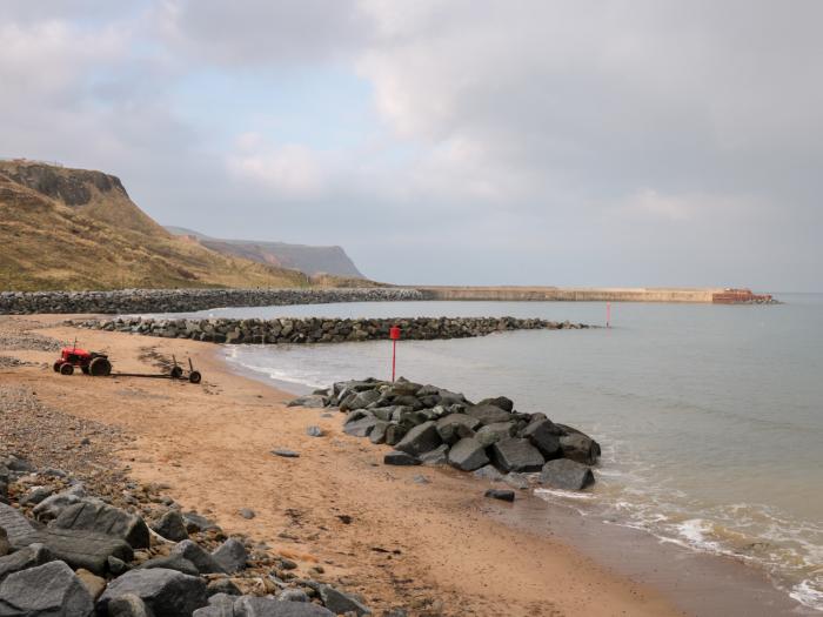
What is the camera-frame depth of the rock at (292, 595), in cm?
556.2
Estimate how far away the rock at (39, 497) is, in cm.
702.3
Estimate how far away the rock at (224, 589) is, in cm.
528.3
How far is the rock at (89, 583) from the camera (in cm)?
455.5
